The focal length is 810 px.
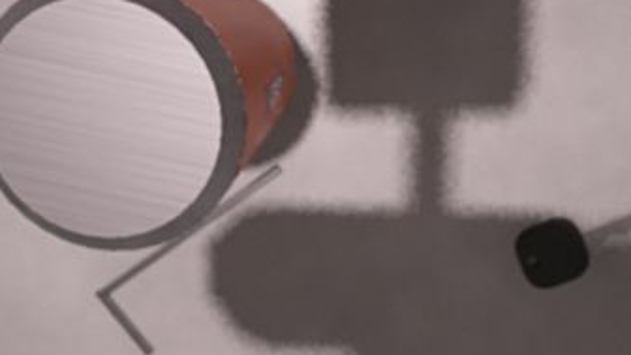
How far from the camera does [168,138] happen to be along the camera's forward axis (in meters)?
0.153

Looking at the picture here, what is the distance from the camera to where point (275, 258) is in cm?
29.7

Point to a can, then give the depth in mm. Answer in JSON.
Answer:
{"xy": [126, 104], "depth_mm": 152}

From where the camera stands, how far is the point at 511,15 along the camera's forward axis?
275 millimetres

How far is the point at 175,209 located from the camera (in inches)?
6.12

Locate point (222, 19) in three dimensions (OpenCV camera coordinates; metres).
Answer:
(-0.019, -0.032, 0.171)

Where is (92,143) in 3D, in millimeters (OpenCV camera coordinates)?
(-42, -6, 154)

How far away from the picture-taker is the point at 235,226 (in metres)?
0.295

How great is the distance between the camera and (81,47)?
15.0cm

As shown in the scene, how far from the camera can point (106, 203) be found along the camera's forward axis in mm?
156

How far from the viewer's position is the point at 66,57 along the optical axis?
0.150 meters

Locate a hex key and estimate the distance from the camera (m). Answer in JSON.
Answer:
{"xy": [171, 246], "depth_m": 0.295}
